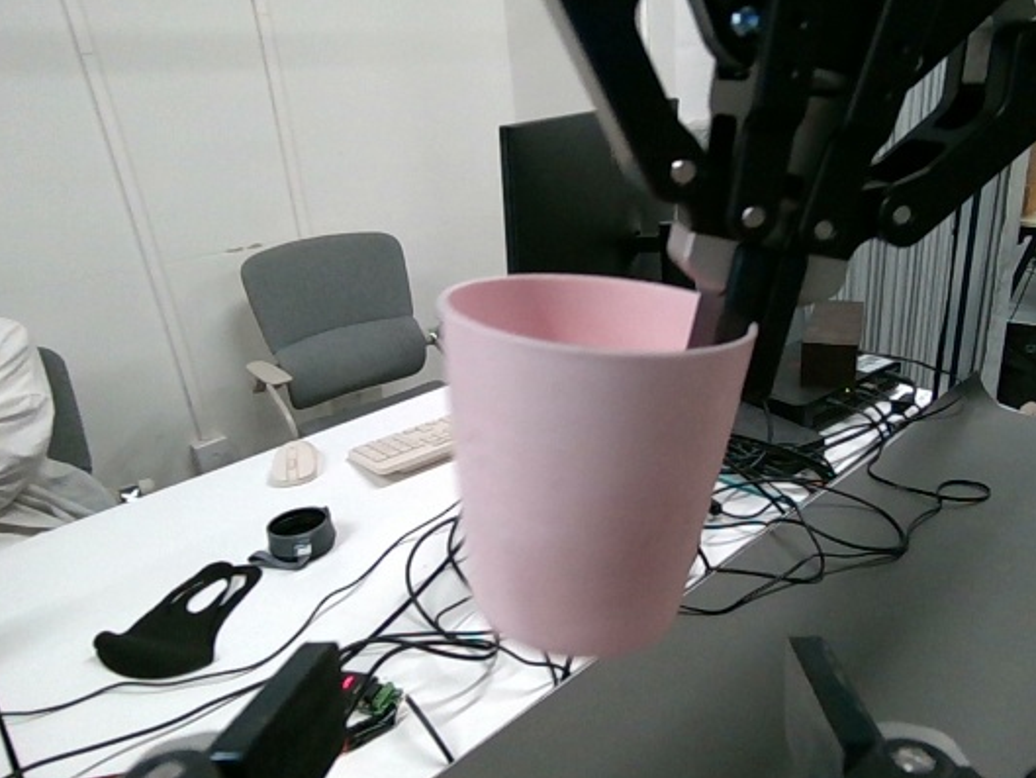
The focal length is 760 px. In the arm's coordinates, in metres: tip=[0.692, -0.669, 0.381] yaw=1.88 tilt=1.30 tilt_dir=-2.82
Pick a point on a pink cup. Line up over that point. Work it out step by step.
Pink cup: at (590, 416)
Going straight down, the gripper lands: below the image
Offset right in the image ≈ 0.007 m
Offset up in the image ≈ 0.031 m
Image right, in the arm's axes = (cos(yaw), sin(yaw)) = (cos(1.88), sin(1.88)) = (-0.304, 0.953)
Image up, in the arm's axes = (-sin(yaw), cos(yaw)) = (-0.953, -0.304)
Move = offset right * image right + offset up * image up = 0.007 * (-0.304, 0.953) + 0.031 * (-0.953, -0.304) = (-0.032, -0.003) m
Goal = tip + move = (0.692, -0.669) + (-0.032, -0.003) = (0.660, -0.672) m
Distance to move = sqrt((-0.032)^2 + (-0.003)^2) = 0.032 m
Lined up already (within 0.02 m)? 0.032 >= 0.02, so no
